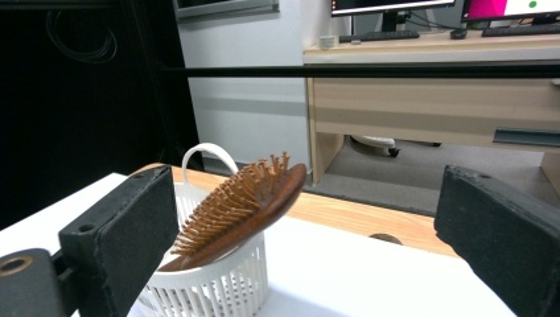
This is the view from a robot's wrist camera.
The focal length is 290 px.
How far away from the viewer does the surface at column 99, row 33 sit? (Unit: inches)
51.2 in

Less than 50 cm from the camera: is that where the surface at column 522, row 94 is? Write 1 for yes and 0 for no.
0

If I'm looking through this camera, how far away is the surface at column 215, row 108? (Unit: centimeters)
169.4 cm

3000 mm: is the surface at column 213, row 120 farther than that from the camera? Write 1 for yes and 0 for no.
0

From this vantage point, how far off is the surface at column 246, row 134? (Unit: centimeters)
167.6 cm

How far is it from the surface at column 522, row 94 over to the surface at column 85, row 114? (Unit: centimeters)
181.5 cm

